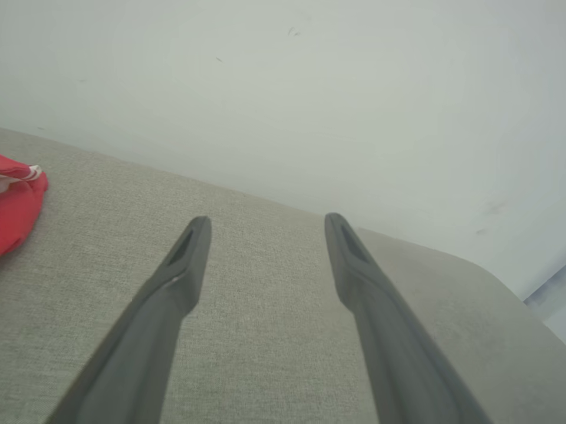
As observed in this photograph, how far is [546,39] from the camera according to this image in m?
0.559

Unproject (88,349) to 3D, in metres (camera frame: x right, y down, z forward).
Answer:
(-0.129, 0.091, 0.189)

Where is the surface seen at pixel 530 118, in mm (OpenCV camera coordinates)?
(585, -222, 660)

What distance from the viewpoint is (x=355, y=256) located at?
86mm

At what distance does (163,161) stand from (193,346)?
0.454 meters

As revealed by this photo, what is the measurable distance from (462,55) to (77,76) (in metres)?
0.718

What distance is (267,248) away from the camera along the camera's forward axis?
0.355 metres

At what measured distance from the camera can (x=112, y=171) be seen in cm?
37.7

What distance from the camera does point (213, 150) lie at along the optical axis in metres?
0.587

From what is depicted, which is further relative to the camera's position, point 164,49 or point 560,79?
point 560,79

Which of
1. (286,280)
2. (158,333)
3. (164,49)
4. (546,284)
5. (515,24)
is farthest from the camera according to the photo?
(546,284)

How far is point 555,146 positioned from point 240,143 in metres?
0.805

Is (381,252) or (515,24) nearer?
(381,252)

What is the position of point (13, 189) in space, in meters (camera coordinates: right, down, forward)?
(-0.230, -0.019, 0.237)

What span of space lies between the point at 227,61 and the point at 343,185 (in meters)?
0.361

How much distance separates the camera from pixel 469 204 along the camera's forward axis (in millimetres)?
777

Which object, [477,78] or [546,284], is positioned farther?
[546,284]

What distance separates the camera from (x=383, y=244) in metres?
0.515

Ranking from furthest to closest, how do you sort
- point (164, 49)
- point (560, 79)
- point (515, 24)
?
point (560, 79)
point (515, 24)
point (164, 49)

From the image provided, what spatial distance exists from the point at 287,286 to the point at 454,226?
69.9 centimetres

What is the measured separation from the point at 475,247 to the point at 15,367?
1.033m

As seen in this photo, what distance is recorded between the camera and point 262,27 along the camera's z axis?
1.572ft

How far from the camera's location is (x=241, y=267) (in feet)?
1.013
